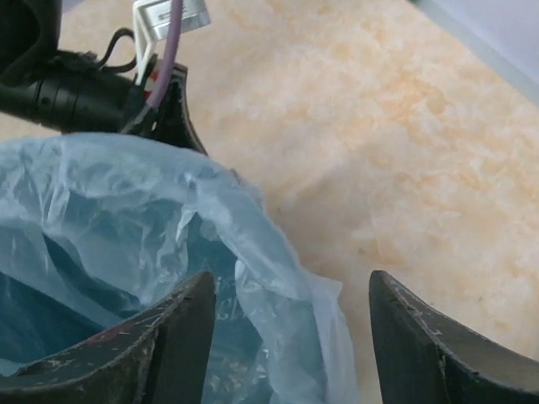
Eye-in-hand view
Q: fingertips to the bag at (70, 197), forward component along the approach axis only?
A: 2.8 inches
